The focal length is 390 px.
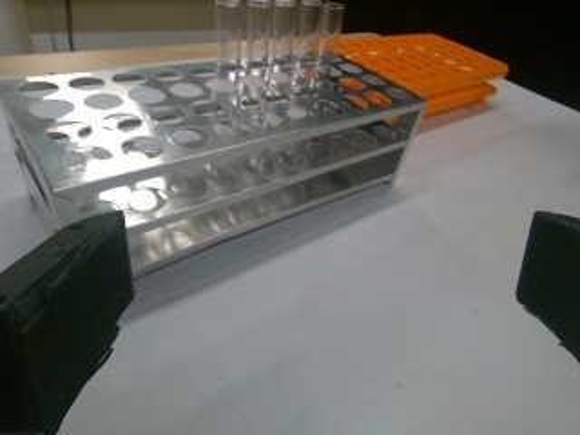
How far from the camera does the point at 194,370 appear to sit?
0.582 ft

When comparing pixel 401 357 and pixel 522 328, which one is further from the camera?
pixel 522 328

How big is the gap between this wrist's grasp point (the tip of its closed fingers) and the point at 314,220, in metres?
0.16

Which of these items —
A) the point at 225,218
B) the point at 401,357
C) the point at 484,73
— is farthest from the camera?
the point at 484,73

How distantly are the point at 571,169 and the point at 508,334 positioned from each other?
27.6cm

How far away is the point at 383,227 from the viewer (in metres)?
0.28

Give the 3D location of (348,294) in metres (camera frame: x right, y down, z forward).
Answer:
(0.034, 0.045, 0.230)

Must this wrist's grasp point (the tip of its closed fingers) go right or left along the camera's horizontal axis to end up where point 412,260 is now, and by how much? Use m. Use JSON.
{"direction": "right", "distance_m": 0.073}

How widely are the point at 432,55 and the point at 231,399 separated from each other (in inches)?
17.97

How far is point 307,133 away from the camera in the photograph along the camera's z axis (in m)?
0.22

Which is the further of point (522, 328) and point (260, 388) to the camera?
point (522, 328)

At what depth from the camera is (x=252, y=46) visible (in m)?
0.27

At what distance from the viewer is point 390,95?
0.29 metres

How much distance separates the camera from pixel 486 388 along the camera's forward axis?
19.9 centimetres

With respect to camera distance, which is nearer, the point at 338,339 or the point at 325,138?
the point at 338,339

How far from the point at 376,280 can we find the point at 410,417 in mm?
82

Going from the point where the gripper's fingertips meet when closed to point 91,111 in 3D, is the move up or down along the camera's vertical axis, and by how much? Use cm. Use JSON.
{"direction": "up", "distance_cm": 5.5}

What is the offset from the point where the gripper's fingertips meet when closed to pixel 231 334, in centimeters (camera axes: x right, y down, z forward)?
(-3.7, 5.6, 8.3)

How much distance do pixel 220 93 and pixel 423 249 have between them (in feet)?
0.55

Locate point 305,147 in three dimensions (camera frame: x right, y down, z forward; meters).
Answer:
(0.009, -0.042, 0.236)

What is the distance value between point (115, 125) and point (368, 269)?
0.17 meters

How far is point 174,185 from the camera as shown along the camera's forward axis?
19.2 centimetres

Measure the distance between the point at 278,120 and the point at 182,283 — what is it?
0.340 feet

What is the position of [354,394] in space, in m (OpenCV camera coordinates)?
(0.030, 0.083, 0.184)

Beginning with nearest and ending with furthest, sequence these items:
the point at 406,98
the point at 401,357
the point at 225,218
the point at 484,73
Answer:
the point at 401,357 < the point at 225,218 < the point at 406,98 < the point at 484,73

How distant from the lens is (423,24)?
1.34 meters

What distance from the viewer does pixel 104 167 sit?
16.2cm
